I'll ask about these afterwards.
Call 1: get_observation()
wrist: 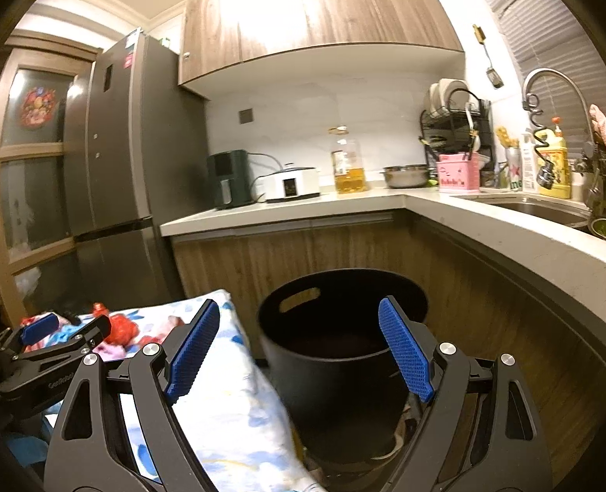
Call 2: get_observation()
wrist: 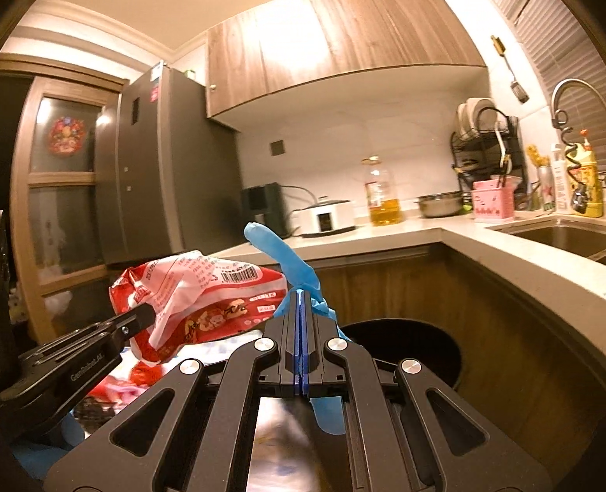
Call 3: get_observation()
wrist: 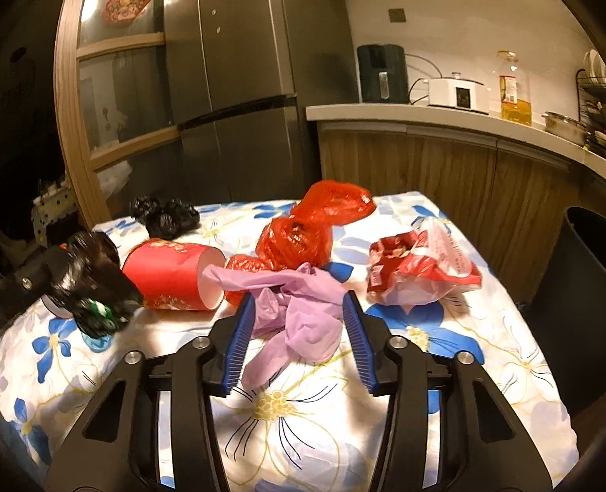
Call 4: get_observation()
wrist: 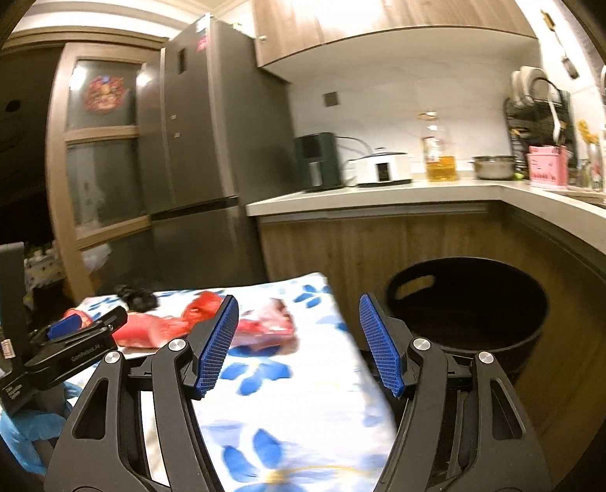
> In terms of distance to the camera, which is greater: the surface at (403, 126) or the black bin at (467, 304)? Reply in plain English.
In this photo, of the surface at (403, 126) and the black bin at (467, 304), the more distant one is the surface at (403, 126).
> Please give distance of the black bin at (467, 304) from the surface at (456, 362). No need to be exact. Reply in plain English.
The actual distance between the black bin at (467, 304) and the surface at (456, 362) is close to 13 inches.
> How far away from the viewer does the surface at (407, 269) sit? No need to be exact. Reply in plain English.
Looking through the camera, the surface at (407, 269) is about 13 inches away.
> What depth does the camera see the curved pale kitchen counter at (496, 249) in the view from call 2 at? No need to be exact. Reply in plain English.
From where the picture was taken, the curved pale kitchen counter at (496, 249) in the view from call 2 is about 12 inches away.
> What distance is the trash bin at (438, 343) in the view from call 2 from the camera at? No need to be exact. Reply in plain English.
Relative to the camera, the trash bin at (438, 343) in the view from call 2 sits at a depth of 11 inches.
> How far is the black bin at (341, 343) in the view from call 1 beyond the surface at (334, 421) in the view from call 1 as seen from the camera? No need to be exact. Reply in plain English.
The offset in depth of the black bin at (341, 343) in the view from call 1 relative to the surface at (334, 421) in the view from call 1 is 7 inches.
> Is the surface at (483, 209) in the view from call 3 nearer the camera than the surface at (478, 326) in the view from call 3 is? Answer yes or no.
no
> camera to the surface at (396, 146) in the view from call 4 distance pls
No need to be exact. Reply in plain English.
The distance from the camera to the surface at (396, 146) in the view from call 4 is 45 inches.
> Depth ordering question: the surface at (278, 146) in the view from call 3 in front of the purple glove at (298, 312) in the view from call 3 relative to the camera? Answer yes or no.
no
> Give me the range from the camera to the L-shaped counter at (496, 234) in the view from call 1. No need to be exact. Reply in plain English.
The L-shaped counter at (496, 234) in the view from call 1 has a depth from the camera of 10 inches.
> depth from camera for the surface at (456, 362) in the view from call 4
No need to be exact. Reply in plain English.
Along the camera's viewing axis, the surface at (456, 362) in the view from call 4 is 3 inches out.
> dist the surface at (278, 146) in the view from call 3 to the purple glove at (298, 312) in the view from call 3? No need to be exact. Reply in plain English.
A straight line from the surface at (278, 146) in the view from call 3 to the purple glove at (298, 312) in the view from call 3 would be 28 inches long.
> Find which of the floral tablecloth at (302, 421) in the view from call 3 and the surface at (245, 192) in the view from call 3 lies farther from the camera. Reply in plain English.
Of the floral tablecloth at (302, 421) in the view from call 3 and the surface at (245, 192) in the view from call 3, the one sitting further away is the surface at (245, 192) in the view from call 3.
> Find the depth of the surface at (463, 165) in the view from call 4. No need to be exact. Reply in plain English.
Relative to the camera, the surface at (463, 165) in the view from call 4 sits at a depth of 39 inches.
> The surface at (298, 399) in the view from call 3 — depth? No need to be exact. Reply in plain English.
Along the camera's viewing axis, the surface at (298, 399) in the view from call 3 is 5 inches out.
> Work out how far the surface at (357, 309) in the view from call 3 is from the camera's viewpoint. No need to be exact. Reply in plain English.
The range from the camera to the surface at (357, 309) in the view from call 3 is 4 inches.
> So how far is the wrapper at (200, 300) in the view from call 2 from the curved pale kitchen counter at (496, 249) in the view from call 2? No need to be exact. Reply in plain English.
A straight line from the wrapper at (200, 300) in the view from call 2 to the curved pale kitchen counter at (496, 249) in the view from call 2 would be 17 inches long.
